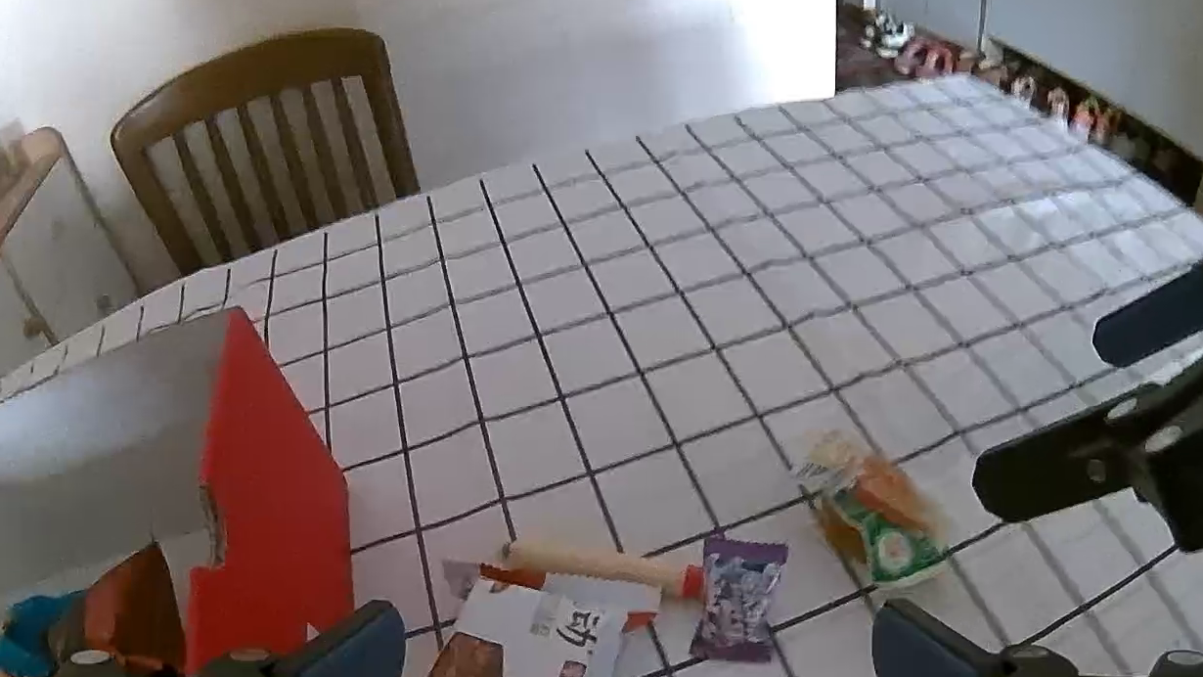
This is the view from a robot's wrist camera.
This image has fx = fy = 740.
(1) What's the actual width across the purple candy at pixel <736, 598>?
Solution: 2.4 cm
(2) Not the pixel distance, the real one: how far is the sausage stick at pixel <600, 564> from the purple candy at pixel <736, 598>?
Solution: 5.2 cm
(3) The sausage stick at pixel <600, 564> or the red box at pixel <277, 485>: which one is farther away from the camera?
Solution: the sausage stick
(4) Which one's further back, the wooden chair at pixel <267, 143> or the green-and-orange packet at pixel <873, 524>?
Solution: the wooden chair
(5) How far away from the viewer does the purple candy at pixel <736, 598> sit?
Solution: 24.1 cm
